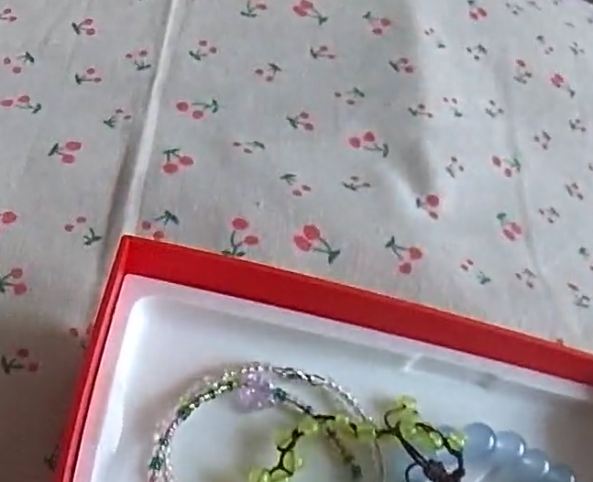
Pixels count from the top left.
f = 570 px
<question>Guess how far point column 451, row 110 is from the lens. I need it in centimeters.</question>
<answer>33.8 centimetres</answer>
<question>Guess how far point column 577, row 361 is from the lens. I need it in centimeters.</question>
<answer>20.4 centimetres</answer>
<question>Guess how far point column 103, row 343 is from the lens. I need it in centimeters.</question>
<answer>16.6 centimetres</answer>
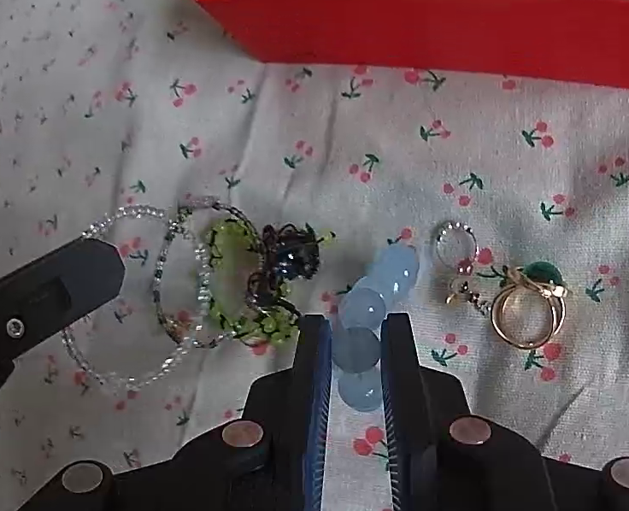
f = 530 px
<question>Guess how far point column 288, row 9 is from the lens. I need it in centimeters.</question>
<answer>18.6 centimetres</answer>
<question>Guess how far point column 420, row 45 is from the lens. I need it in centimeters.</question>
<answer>18.8 centimetres</answer>
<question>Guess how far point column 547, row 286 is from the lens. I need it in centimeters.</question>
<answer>15.8 centimetres</answer>
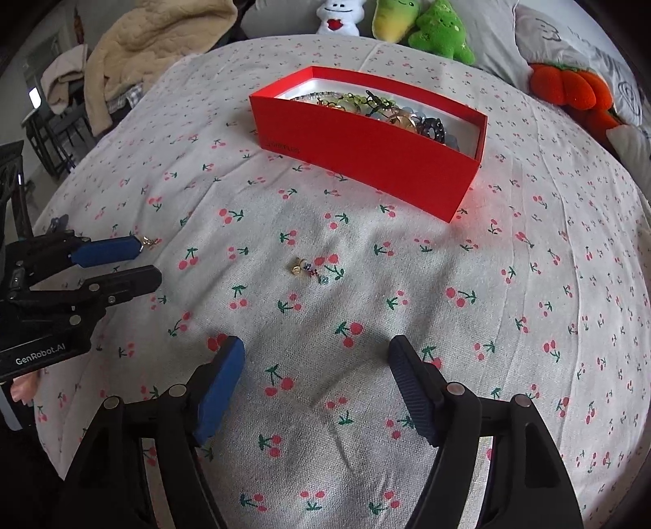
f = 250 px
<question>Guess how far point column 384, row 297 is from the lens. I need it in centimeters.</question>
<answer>13.1 centimetres</answer>
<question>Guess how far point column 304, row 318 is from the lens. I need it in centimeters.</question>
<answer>12.7 centimetres</answer>
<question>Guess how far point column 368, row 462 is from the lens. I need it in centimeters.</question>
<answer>8.3 centimetres</answer>
